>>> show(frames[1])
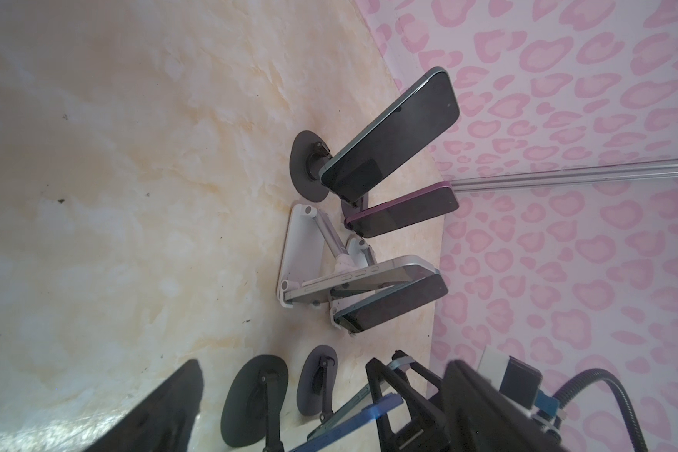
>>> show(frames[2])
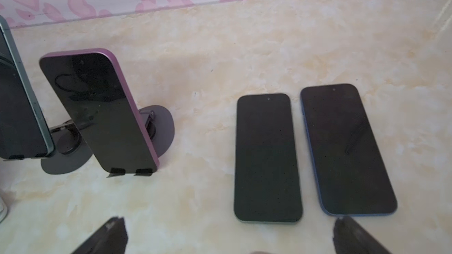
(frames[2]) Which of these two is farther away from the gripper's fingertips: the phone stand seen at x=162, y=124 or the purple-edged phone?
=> the phone stand
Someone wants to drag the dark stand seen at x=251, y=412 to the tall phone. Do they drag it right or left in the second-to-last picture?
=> right
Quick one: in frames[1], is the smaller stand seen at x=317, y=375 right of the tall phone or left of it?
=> left
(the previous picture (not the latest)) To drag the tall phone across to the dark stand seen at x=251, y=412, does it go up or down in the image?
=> down
